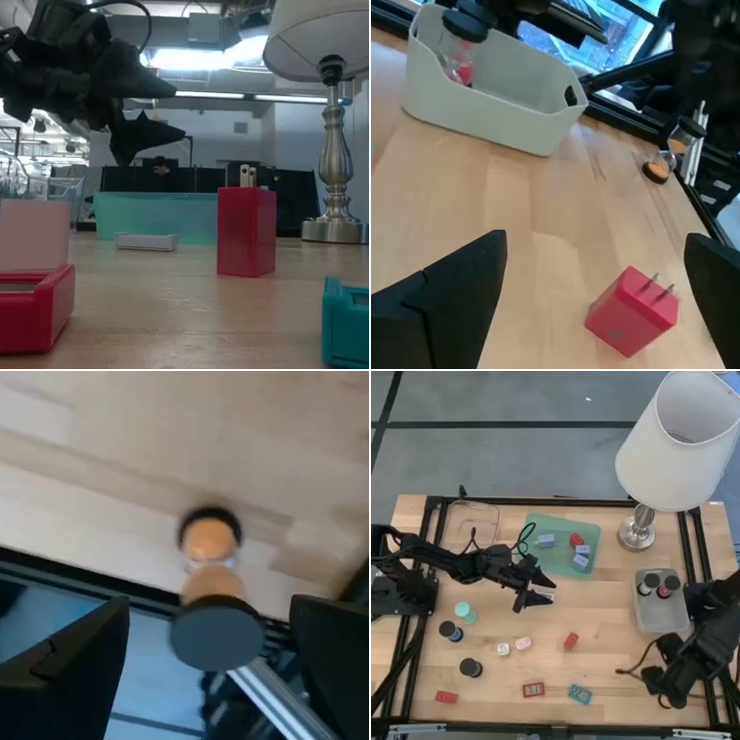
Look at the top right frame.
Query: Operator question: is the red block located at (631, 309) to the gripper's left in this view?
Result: no
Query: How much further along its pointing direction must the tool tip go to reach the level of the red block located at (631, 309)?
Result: Along the gripper's pointing direction, the red block located at (631, 309) lies ahead of the fingertips by 9.4 cm.
